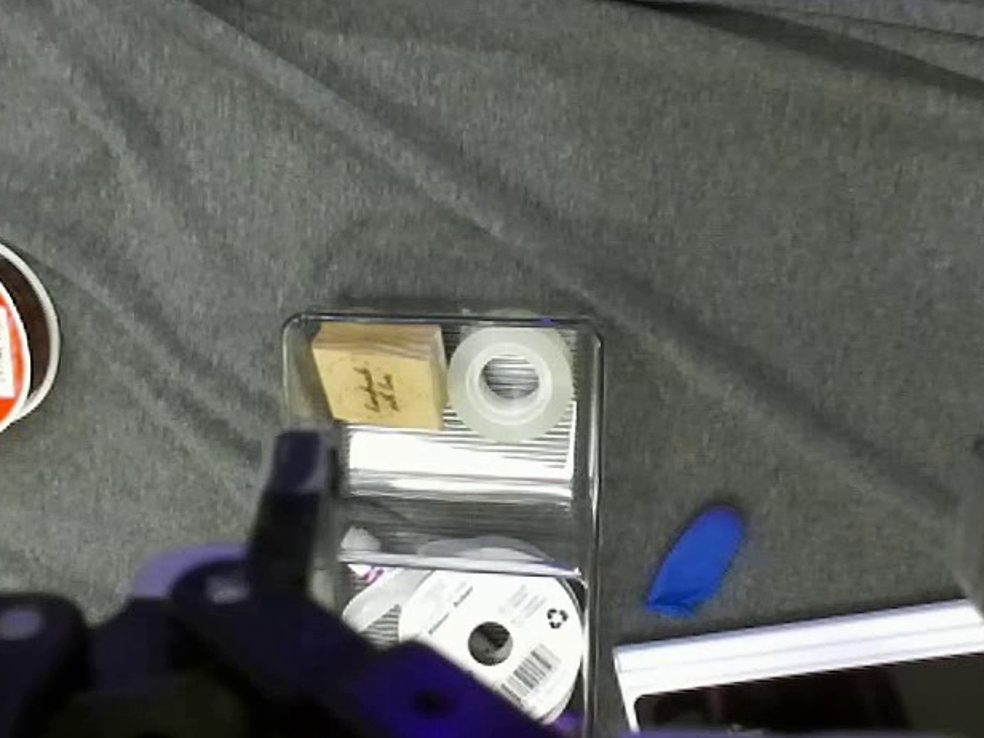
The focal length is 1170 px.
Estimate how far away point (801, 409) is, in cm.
50.5
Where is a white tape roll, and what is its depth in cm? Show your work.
Position in the image: (508, 417)
Edges: (449, 384), (572, 384)
Span in the image = 572 - 449 = 123 px
True span ~ 5.3 cm
Distance from the camera = focal length * true span / span in the image = 1170 * 5.3 / 123 = 50.4 cm
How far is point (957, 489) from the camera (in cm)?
50.3
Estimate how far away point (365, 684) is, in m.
0.093
